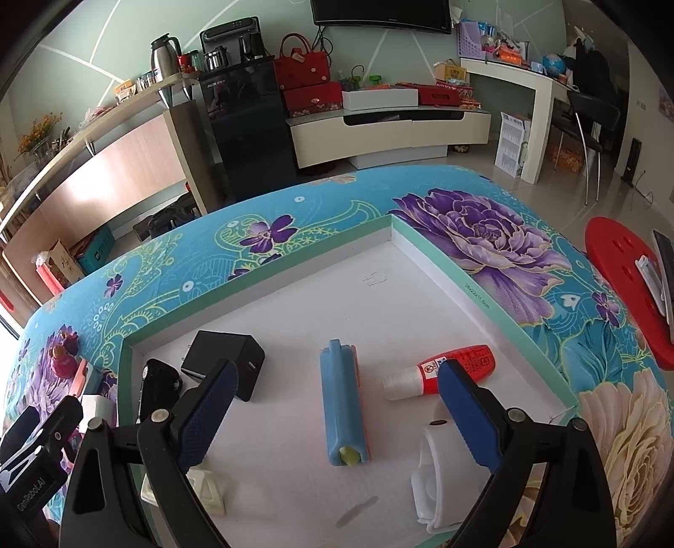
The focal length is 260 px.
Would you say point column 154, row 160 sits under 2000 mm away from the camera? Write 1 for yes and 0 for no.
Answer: 1
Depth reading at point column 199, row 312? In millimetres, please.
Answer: 209
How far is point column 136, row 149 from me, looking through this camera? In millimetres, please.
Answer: 870
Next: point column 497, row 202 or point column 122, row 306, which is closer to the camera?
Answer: point column 122, row 306
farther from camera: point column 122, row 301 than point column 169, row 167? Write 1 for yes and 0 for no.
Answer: 0
